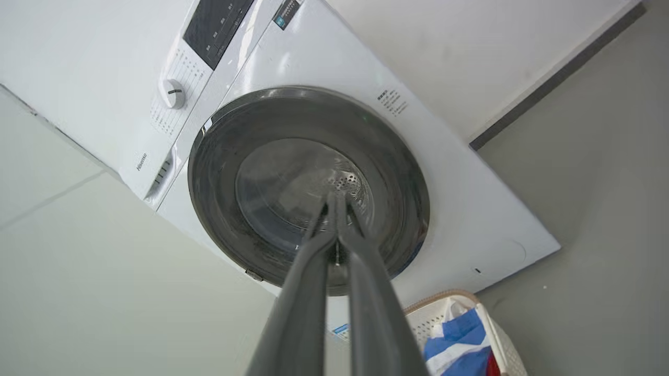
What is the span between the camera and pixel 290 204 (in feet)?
1.973

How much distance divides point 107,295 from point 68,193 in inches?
20.42

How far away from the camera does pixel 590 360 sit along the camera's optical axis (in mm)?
393

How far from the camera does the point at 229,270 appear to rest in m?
1.425

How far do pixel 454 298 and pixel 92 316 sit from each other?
122.5 cm

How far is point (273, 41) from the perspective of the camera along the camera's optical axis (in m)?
0.414

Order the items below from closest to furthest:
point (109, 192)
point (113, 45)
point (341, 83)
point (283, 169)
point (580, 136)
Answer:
1. point (341, 83)
2. point (283, 169)
3. point (580, 136)
4. point (113, 45)
5. point (109, 192)

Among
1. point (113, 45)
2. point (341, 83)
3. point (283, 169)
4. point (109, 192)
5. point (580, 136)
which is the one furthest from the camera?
point (109, 192)

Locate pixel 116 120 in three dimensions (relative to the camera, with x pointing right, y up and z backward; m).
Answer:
(-1.056, 0.306, -1.226)

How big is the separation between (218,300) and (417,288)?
107.8cm

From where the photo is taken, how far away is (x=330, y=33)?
15.53 inches

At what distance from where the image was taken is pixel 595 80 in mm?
759

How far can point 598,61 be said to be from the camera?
79.4 cm

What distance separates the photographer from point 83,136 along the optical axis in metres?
1.300

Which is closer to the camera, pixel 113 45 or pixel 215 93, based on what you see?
pixel 215 93

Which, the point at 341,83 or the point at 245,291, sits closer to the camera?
the point at 341,83

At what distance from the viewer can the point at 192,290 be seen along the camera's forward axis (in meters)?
1.222

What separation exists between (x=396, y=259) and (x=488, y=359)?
0.754 feet

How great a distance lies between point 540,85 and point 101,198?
1914 mm

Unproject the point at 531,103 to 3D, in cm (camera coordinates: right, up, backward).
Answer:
(71.9, 29.2, -91.9)

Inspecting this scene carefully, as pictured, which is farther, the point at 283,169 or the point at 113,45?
the point at 113,45

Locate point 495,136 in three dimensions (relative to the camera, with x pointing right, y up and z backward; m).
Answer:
(0.629, 0.183, -0.994)

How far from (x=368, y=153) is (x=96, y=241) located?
1.290 meters
